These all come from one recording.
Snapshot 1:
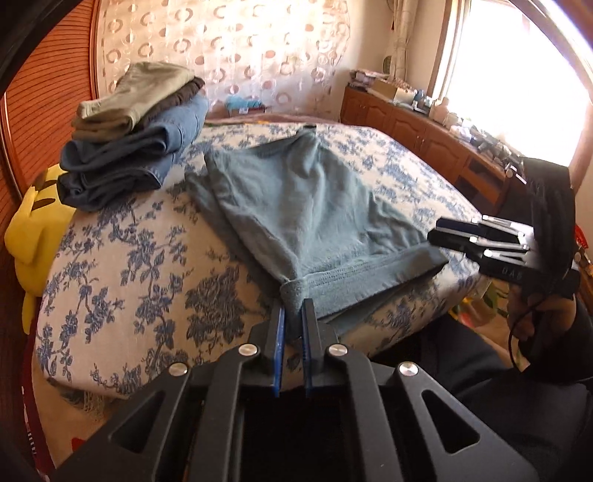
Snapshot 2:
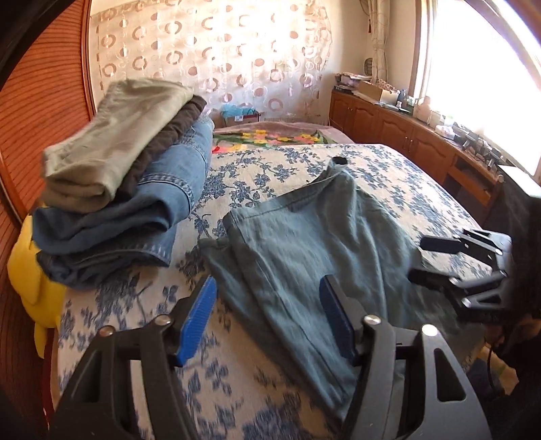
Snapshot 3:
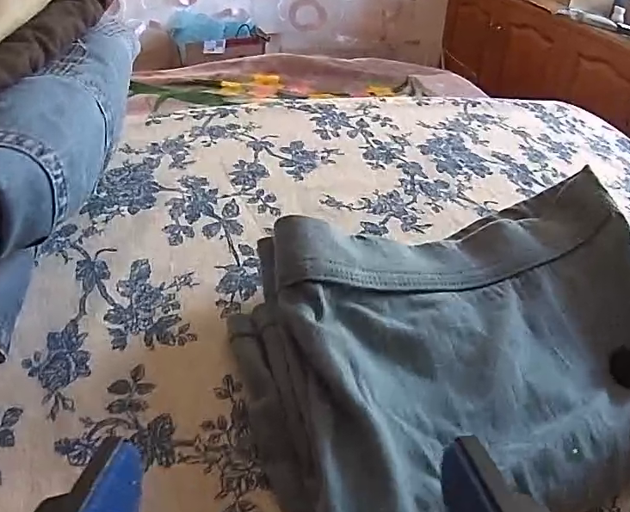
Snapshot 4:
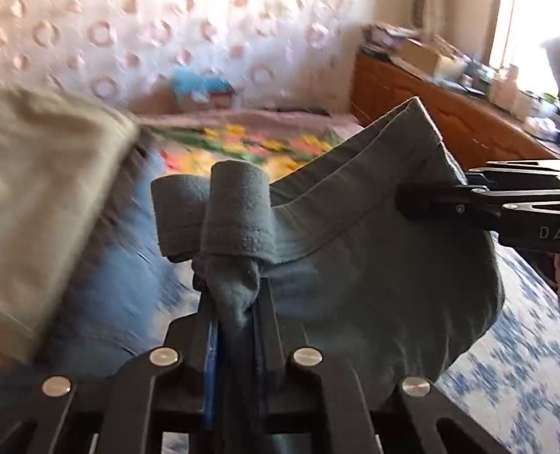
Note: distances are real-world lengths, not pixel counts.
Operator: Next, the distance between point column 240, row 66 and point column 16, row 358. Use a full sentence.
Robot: The Euclidean distance from point column 240, row 66 to point column 16, row 358 measures 2.031m.
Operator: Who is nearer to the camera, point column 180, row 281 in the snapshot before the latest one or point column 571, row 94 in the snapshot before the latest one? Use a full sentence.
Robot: Of point column 180, row 281 in the snapshot before the latest one and point column 571, row 94 in the snapshot before the latest one, the shallower in depth is point column 180, row 281 in the snapshot before the latest one.
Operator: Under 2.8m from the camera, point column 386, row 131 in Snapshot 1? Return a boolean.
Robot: true
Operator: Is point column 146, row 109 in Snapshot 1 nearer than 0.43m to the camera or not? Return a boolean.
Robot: true
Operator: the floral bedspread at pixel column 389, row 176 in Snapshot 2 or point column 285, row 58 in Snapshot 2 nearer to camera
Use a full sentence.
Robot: Checking the floral bedspread at pixel column 389, row 176 in Snapshot 2 against point column 285, row 58 in Snapshot 2, the one with less depth is the floral bedspread at pixel column 389, row 176 in Snapshot 2.
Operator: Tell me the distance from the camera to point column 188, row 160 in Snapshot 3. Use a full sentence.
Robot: The distance from the camera to point column 188, row 160 in Snapshot 3 is 0.333m.
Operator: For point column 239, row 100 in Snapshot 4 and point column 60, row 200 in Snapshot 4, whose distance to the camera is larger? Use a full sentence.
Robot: Seen from the camera, of point column 239, row 100 in Snapshot 4 and point column 60, row 200 in Snapshot 4 the further one is point column 239, row 100 in Snapshot 4.
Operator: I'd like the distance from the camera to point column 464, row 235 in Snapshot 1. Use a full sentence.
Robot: Measured from the camera, point column 464, row 235 in Snapshot 1 is 0.166m away.
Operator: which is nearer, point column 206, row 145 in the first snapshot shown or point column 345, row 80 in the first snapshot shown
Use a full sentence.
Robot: Weighing point column 206, row 145 in the first snapshot shown against point column 345, row 80 in the first snapshot shown for camera distance, the nearer is point column 206, row 145 in the first snapshot shown.
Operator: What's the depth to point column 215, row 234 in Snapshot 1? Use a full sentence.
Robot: The scene depth at point column 215, row 234 in Snapshot 1 is 0.215m.
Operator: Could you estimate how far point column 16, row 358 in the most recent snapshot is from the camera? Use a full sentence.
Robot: The camera sees point column 16, row 358 in the most recent snapshot at a depth of 0.113m.
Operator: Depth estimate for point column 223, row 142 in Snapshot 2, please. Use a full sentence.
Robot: From the look of it, point column 223, row 142 in Snapshot 2 is 1.090m from the camera.
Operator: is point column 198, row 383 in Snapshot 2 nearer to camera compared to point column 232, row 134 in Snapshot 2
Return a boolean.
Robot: true
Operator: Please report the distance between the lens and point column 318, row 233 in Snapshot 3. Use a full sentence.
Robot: From the lens, point column 318, row 233 in Snapshot 3 is about 0.202m away.
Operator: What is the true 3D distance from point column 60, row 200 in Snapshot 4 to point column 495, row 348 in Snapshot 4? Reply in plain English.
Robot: Straight-line distance, point column 60, row 200 in Snapshot 4 to point column 495, row 348 in Snapshot 4: 0.390m.
